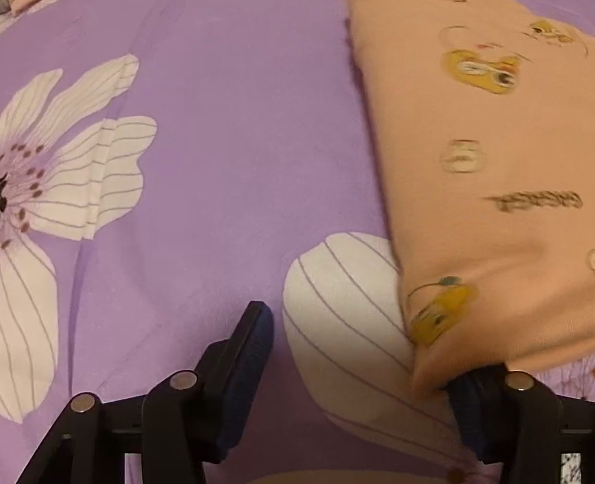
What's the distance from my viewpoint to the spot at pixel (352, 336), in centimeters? 11.4
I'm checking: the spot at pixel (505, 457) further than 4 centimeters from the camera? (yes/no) yes
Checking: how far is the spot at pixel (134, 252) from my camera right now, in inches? 5.2
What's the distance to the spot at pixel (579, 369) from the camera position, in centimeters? 9.8
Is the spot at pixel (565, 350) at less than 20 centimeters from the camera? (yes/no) yes
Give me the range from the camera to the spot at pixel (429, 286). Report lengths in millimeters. 97
